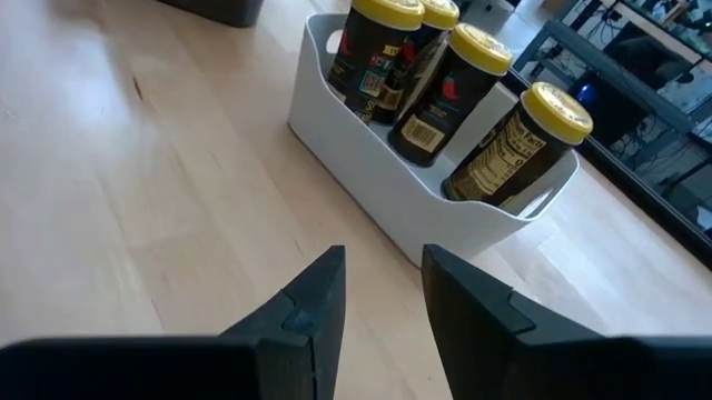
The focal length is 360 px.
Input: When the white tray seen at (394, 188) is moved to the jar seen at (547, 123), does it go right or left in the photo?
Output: right
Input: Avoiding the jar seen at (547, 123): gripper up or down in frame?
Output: down
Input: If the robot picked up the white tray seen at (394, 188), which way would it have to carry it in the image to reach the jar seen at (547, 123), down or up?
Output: up
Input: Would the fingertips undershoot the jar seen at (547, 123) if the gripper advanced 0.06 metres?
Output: yes
